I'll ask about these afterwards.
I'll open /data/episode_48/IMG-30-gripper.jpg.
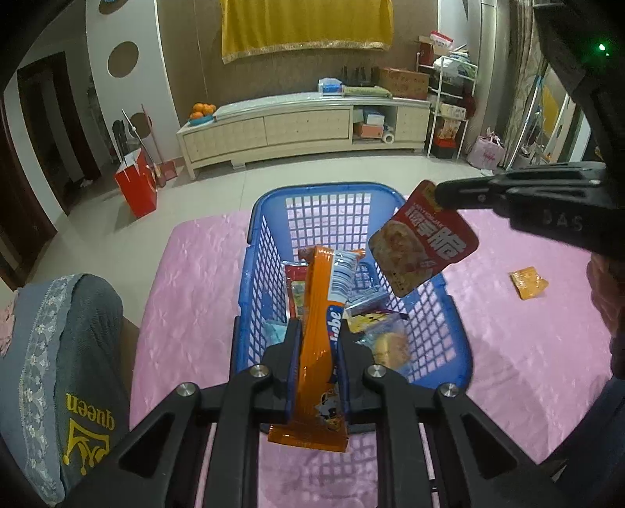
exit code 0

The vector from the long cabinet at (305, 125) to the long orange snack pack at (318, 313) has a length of 5.0 feet.
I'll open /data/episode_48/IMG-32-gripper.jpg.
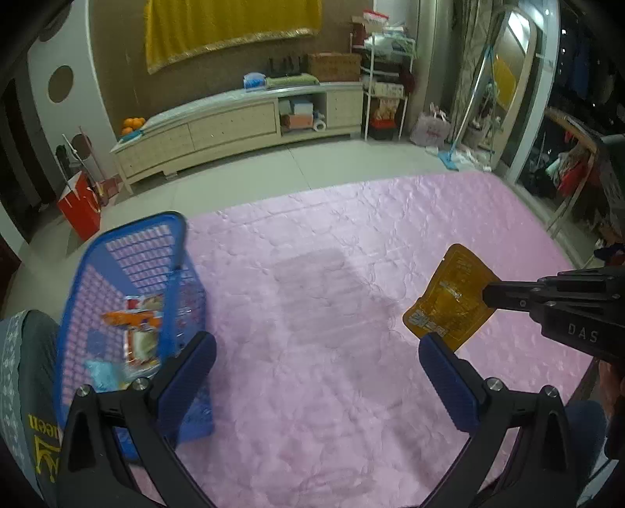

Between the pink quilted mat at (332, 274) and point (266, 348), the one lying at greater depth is the pink quilted mat at (332, 274).
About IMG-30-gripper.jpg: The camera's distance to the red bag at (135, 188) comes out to 3.6 feet.
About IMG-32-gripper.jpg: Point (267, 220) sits 1.4 feet from the camera.
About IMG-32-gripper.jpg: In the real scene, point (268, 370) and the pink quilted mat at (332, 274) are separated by 0.5 feet, point to point.
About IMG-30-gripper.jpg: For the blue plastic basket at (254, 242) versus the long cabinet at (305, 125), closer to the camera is the blue plastic basket.
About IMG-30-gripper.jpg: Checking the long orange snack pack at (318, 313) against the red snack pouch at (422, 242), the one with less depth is the long orange snack pack.
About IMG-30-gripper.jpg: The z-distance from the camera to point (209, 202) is 4.2 feet.
